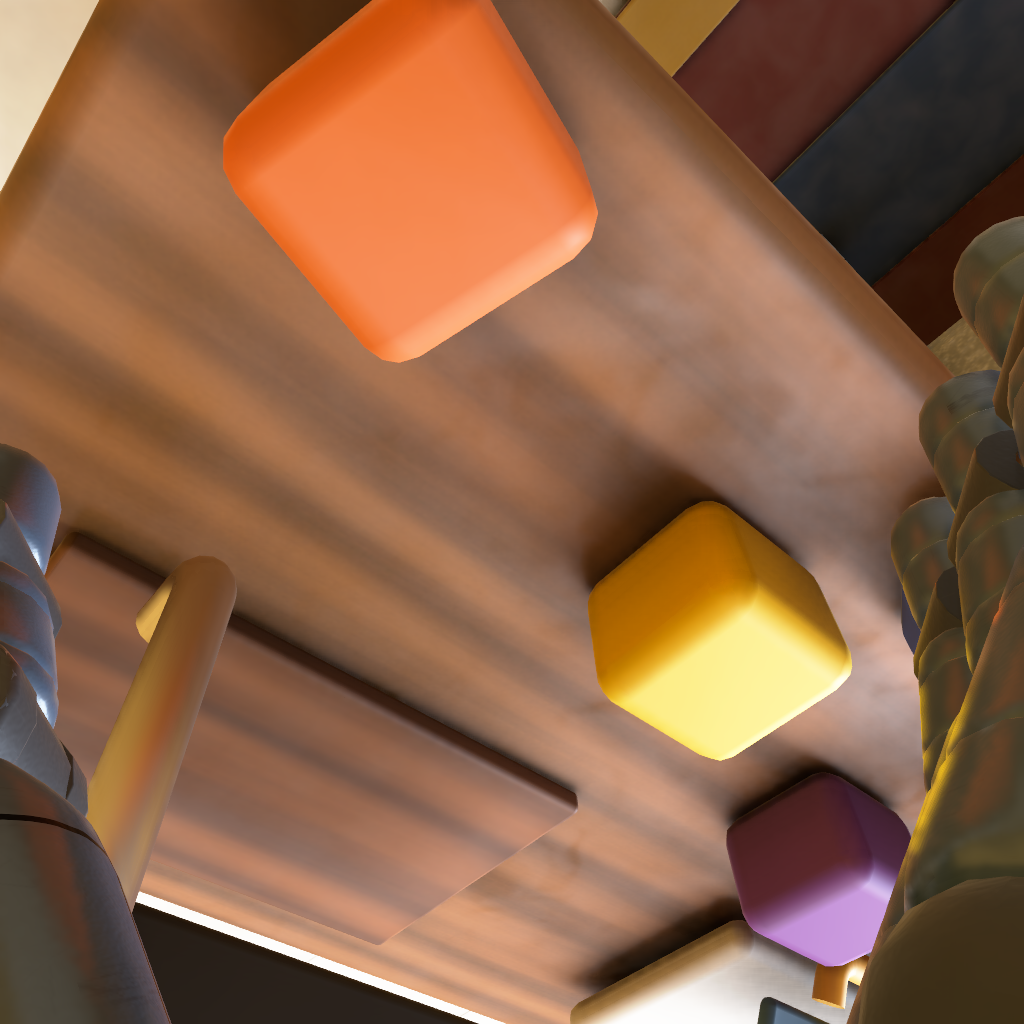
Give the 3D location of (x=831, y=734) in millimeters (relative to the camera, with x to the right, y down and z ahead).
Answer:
(127, 88, 347)

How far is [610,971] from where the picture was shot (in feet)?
1.50

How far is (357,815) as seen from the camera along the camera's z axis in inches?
13.92

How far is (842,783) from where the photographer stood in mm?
350

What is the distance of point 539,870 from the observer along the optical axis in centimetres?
39.9

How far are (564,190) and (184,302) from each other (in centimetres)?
11.5

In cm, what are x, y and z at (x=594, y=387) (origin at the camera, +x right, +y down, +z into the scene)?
(2.4, -3.6, 25.1)

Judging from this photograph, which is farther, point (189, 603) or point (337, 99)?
point (189, 603)

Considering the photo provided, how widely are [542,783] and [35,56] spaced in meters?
0.93

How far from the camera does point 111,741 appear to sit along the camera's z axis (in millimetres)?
181

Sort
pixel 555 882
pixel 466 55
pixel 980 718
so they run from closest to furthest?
pixel 980 718, pixel 466 55, pixel 555 882

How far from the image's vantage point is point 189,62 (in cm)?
19.8

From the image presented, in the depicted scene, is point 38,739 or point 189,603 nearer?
point 38,739

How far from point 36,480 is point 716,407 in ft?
0.60

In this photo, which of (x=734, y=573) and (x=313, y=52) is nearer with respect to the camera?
(x=313, y=52)

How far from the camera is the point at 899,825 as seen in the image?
14.23 inches

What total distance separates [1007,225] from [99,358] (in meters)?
0.22

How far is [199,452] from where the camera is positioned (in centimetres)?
26.0

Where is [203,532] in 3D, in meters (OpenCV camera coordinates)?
(-0.098, 0.007, 0.278)

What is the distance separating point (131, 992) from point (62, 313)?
20.9cm

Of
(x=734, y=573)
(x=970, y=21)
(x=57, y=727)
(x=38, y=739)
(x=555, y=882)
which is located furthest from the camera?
(x=970, y=21)

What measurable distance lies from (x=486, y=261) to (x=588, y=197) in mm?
24

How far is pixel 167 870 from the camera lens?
391 millimetres
